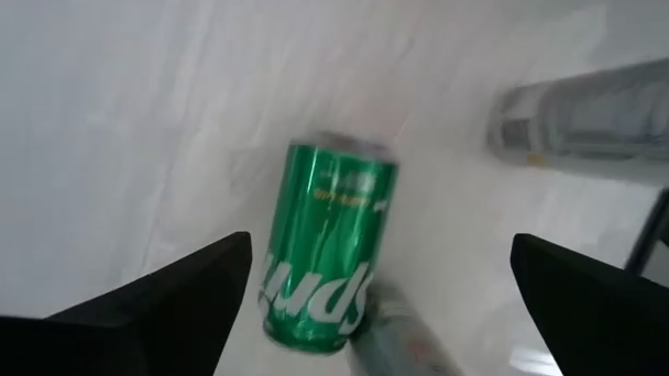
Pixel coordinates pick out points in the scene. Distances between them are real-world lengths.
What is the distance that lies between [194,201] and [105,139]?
0.213ft

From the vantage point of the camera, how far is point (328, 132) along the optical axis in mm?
235

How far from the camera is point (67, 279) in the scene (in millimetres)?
229

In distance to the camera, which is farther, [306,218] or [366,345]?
[366,345]

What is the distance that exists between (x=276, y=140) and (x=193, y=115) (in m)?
0.054

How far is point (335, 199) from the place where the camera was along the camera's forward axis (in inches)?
6.98

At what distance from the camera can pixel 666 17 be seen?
10.06 inches

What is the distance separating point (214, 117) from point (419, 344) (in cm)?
18.2

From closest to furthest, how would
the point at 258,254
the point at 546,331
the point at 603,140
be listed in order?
1. the point at 546,331
2. the point at 603,140
3. the point at 258,254

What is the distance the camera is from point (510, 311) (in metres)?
0.277

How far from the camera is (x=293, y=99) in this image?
0.229 metres

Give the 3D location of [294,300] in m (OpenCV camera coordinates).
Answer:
(-0.021, 0.059, 0.186)

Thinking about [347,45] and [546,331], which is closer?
[546,331]

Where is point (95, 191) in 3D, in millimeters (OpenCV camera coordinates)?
(-150, 2, 222)

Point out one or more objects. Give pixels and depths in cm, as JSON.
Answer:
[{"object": "green can", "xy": [328, 245], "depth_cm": 18.1}]

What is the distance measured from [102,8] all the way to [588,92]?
275 millimetres

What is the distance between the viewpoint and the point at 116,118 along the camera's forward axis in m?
0.217

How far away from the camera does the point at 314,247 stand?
181 millimetres
